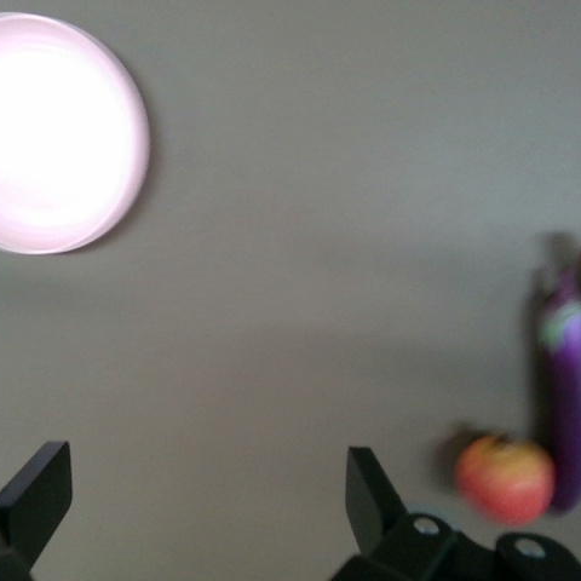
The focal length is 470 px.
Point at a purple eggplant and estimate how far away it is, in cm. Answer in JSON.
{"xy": [567, 329], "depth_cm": 40.4}
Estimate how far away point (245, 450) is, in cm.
48.2
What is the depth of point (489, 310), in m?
0.447
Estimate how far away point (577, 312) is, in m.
0.400
